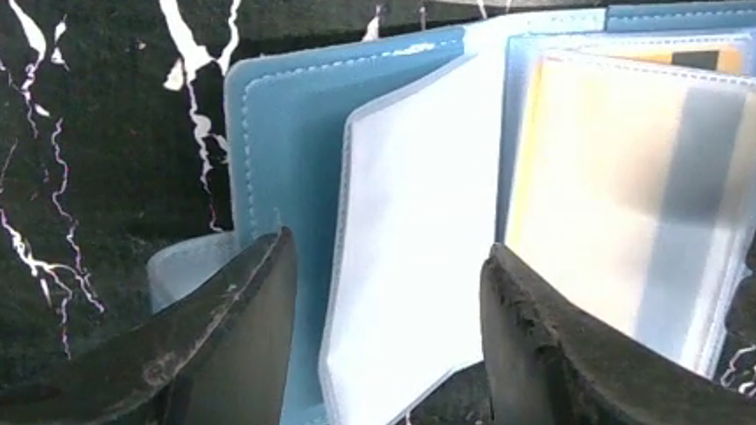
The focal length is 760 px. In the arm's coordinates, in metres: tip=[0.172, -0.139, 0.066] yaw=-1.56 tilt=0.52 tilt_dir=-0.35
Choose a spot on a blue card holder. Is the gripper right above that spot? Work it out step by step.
Blue card holder: pixel (296, 92)
Where the gripper would land: (363, 208)
Gap right in the picture ≈ -0.013 m
Gap up in the picture ≈ 0.025 m
Picture right, in the arm's axes = (cos(yaw), sin(yaw)) = (cos(-1.56), sin(-1.56)) = (0.011, -1.000)
Picture up, in the arm's axes = (-sin(yaw), cos(yaw)) = (1.000, 0.011)
Move = gap right · picture right + gap up · picture up = -0.013 · (0.011, -1.000) + 0.025 · (1.000, 0.011) = (0.025, 0.013) m
New position = tip + move = (0.172, -0.139) + (0.025, 0.013) = (0.197, -0.126) m
Distance to move = √(0.025² + 0.013²) = 0.028 m
Lined up (within 0.02 m)? 0.028 ≥ 0.02, so no
